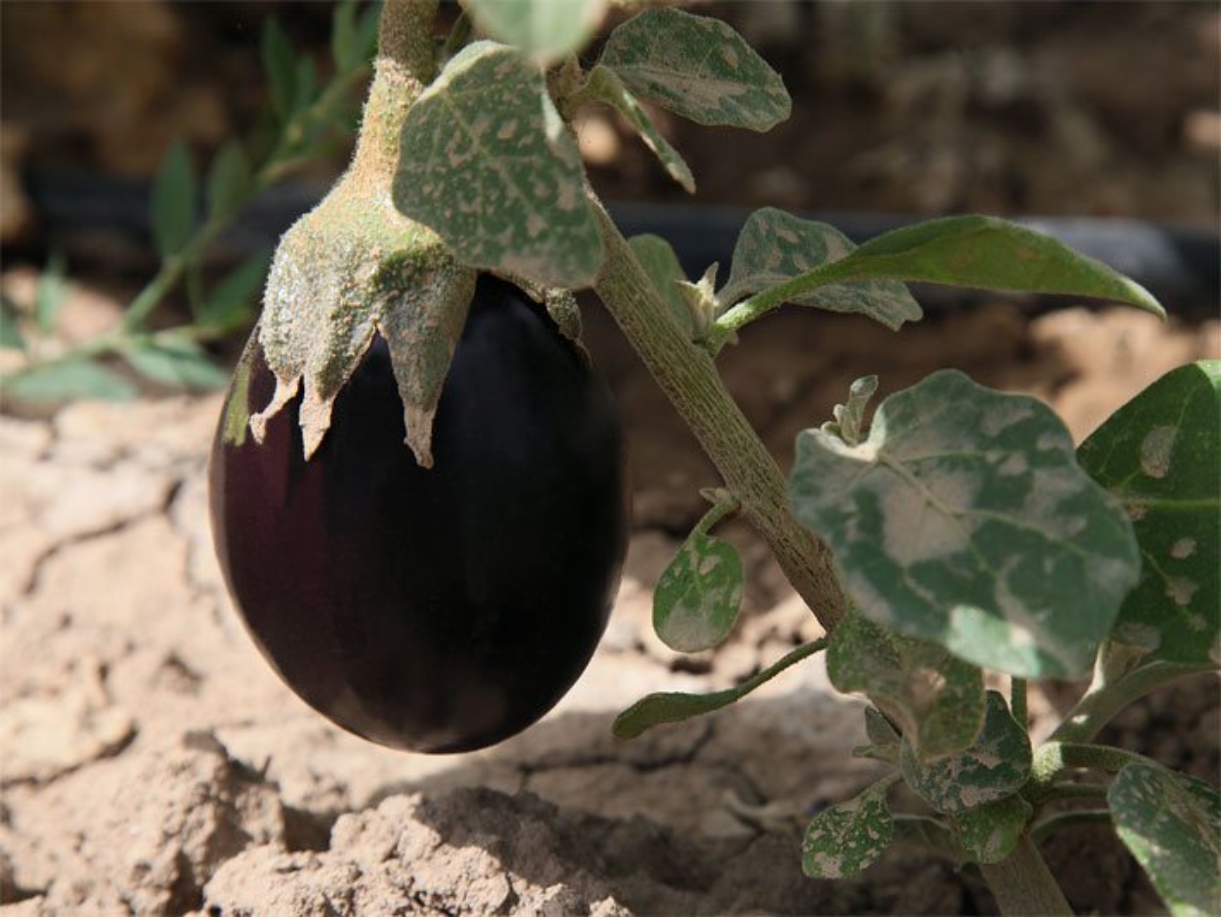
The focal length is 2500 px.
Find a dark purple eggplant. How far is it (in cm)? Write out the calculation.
Location: (430, 541)
Endpoints: (289, 685), (592, 369)
Size in pixels = sqrt((592 - 289)**2 + (685 - 369)**2) = 438 px
True size ~ 10.7 cm
Distance = focal length * true size / size in pixels = 2500 * 10.7 / 438 = 61.1 cm
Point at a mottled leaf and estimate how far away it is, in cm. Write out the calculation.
Location: (982, 262)
Endpoints: (810, 272), (1154, 300)
Size in pixels = sqrt((1154 - 810)**2 + (300 - 272)**2) = 345 px
True size ~ 7.5 cm
Distance = focal length * true size / size in pixels = 2500 * 7.5 / 345 = 54.3 cm
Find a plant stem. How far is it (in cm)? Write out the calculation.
Location: (714, 424)
Endpoints: (594, 200), (838, 620)
Size in pixels = sqrt((838 - 594)**2 + (620 - 200)**2) = 486 px
True size ~ 11.6 cm
Distance = focal length * true size / size in pixels = 2500 * 11.6 / 486 = 59.7 cm
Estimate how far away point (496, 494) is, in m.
0.600
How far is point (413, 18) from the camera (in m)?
0.593
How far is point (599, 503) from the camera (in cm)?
62.1
